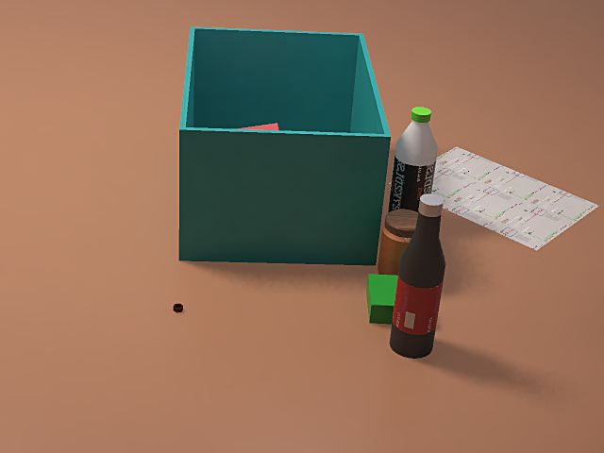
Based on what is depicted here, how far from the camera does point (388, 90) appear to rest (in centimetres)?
223.1

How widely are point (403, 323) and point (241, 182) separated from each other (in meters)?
0.321

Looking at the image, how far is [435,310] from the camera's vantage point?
1.438 m

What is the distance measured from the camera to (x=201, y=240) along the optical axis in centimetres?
162.0

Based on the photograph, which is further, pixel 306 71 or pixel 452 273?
pixel 306 71

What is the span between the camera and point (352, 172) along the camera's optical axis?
5.159 feet

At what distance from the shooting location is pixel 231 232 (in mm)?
1615

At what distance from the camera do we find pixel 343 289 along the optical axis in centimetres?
159.9

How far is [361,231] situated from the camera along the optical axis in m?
1.626

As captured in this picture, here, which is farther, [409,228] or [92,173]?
[92,173]

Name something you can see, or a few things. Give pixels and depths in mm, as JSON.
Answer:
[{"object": "bottle", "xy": [419, 284], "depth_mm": 1406}]

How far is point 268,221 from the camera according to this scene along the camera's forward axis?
160.8 centimetres

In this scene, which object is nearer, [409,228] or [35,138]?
[409,228]

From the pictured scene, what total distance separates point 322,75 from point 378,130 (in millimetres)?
339

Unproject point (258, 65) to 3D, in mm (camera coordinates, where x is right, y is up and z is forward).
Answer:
(-77, 282, 1899)

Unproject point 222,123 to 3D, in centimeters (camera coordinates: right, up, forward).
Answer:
(-14.4, 18.6, 195.3)

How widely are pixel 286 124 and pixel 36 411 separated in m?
0.810

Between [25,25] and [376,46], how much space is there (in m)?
0.781
